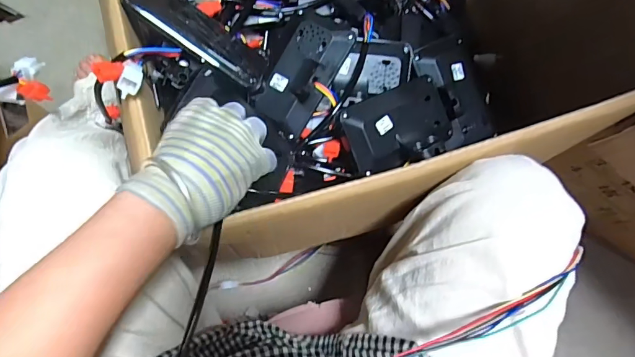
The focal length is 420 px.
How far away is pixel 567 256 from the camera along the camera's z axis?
15.10 inches

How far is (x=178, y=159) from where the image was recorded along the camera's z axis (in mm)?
312

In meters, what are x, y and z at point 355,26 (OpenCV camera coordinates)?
(0.053, -0.218, 0.602)

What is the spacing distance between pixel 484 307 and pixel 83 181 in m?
0.370

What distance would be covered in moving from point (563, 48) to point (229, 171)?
514 mm

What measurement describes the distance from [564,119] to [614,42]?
0.619ft

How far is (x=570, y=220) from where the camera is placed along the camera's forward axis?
0.398m

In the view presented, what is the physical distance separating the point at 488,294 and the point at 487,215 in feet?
0.208

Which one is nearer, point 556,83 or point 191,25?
point 191,25

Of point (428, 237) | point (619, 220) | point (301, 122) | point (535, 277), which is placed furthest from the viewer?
point (619, 220)

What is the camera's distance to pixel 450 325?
362 mm

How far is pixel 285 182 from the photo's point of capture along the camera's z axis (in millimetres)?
531

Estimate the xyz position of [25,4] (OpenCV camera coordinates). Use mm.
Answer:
(-616, -368, 819)

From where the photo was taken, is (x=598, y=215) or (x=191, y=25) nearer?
(x=191, y=25)

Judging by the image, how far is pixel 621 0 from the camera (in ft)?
1.660

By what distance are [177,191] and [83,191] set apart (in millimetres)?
153

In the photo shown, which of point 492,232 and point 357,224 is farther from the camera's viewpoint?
point 357,224

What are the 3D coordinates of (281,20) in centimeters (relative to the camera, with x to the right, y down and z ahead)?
(-5.1, -21.8, 57.0)

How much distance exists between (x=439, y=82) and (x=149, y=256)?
0.459 metres

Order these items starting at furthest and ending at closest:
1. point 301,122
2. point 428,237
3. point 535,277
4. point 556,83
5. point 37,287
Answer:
point 556,83, point 301,122, point 428,237, point 535,277, point 37,287

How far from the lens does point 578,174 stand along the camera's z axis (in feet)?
2.449

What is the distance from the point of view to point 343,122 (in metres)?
0.513

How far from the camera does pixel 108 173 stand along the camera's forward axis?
0.404m
